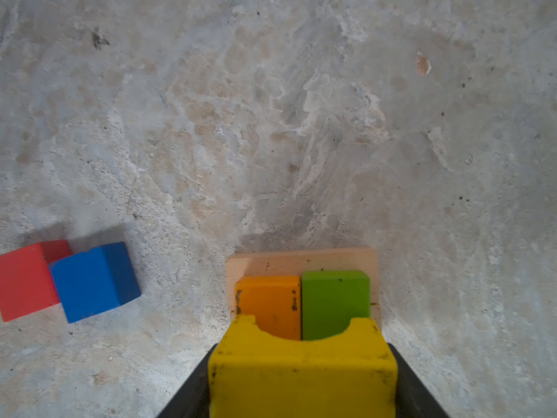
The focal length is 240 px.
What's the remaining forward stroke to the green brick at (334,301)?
0.015 metres.
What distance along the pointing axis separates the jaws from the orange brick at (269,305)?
0.016 metres.
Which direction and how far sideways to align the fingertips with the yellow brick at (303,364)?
0.001 metres to the right.
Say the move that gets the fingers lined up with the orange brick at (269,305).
0.013 metres to the left and 0.011 metres up.
